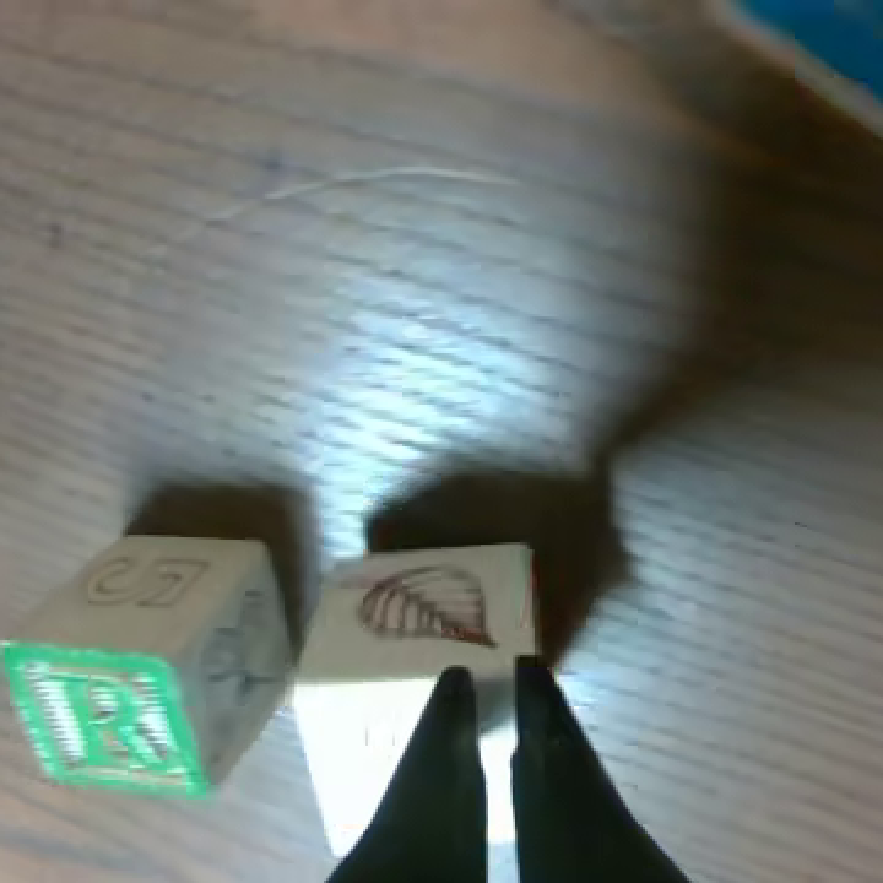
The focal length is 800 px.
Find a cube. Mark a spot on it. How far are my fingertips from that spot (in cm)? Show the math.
Where the fingertips would meet: pixel (471, 730), depth ~ 9.5 cm
Cube: pixel (150, 653), depth ~ 11.0 cm
Ahead = object depth - fingertip depth = 11.0 - 9.5 = 1.5 cm
Right of the fingertips ~ -4.5 cm
Down from the fingertips ~ -0.5 cm
Straight-line distance = sqrt(ahead**2 + right**2 + down**2) = sqrt(1.5**2 + (-4.5)**2 + (-0.5)**2) = 4.8 cm
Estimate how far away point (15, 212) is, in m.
0.119
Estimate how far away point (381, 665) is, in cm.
10.2
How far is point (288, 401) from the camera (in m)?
0.122
